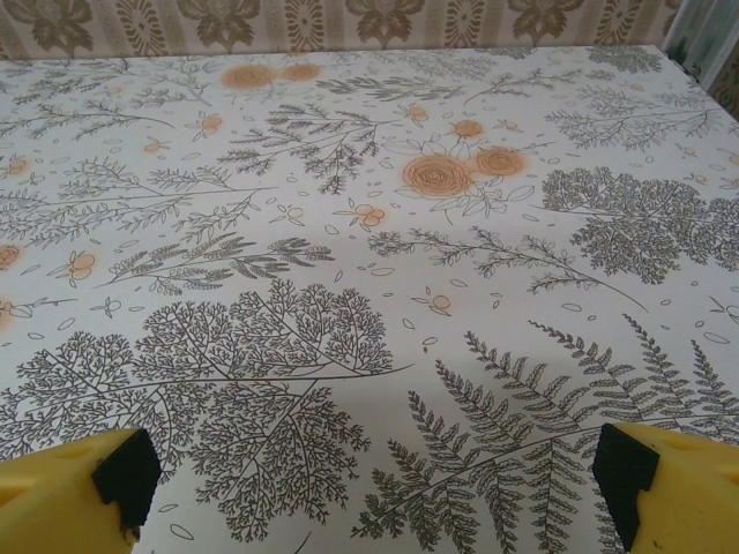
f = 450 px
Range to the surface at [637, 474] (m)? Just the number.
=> 0.081
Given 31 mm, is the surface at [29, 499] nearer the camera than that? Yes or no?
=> no
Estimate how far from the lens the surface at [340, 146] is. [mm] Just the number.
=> 285
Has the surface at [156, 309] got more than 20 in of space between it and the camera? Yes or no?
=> no
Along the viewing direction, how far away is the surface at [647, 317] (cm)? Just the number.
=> 19.9
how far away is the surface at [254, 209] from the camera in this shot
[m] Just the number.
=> 0.246
